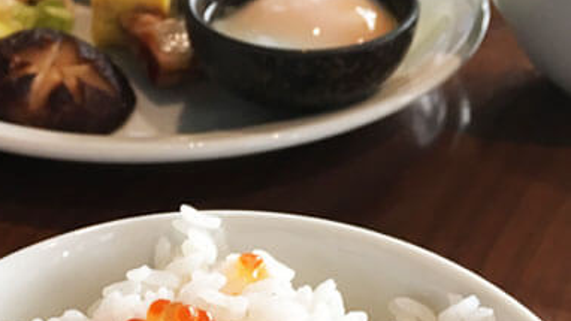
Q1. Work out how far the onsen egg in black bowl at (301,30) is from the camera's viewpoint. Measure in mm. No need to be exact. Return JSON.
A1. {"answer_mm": 547}

